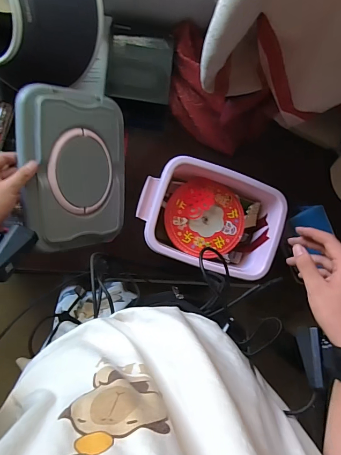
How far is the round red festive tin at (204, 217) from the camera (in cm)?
63.4
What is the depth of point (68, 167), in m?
0.511
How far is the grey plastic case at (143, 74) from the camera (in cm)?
60.4
